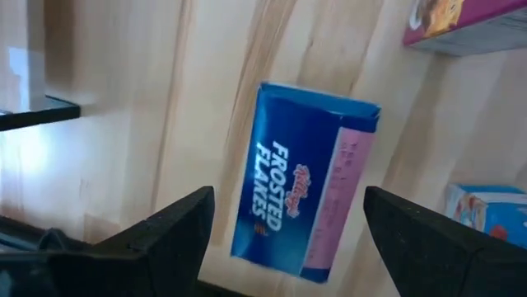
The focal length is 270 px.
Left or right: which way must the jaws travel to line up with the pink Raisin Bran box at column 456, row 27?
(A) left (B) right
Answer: (B) right
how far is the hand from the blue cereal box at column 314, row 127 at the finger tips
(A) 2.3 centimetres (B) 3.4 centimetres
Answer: (B) 3.4 centimetres
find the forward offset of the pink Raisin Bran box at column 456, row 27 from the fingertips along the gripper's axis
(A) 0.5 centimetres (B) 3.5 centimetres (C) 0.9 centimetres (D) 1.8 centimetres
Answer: (B) 3.5 centimetres
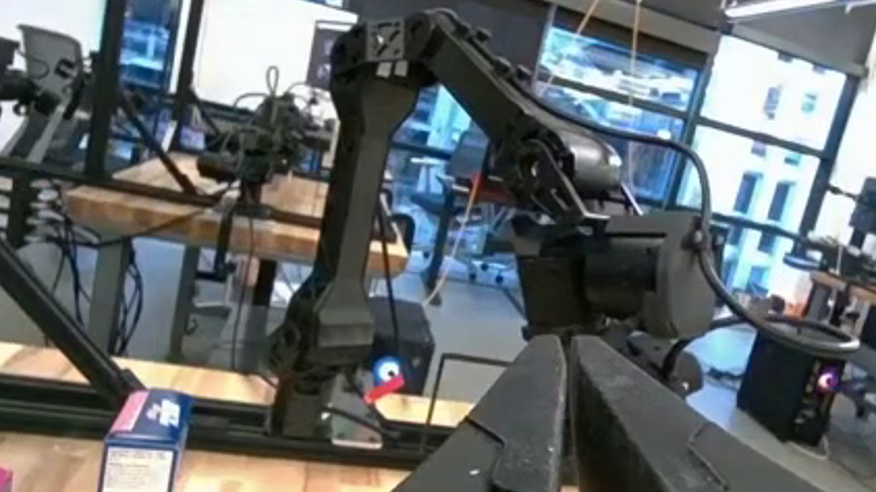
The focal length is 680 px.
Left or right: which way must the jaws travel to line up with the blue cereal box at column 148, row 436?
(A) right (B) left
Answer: (B) left
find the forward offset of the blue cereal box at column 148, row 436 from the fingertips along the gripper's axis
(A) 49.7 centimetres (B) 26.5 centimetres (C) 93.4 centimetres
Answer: (B) 26.5 centimetres
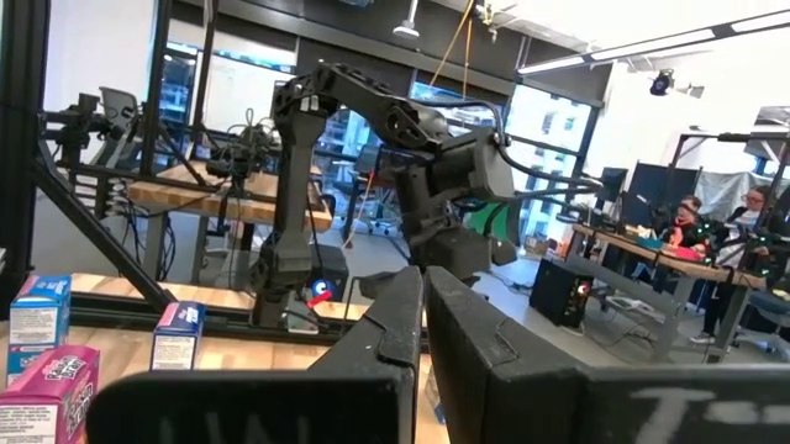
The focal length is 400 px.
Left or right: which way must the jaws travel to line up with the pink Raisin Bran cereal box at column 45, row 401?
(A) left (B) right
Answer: (A) left
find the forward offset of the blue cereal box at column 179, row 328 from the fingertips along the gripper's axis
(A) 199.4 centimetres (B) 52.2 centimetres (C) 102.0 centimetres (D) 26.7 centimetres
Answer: (D) 26.7 centimetres
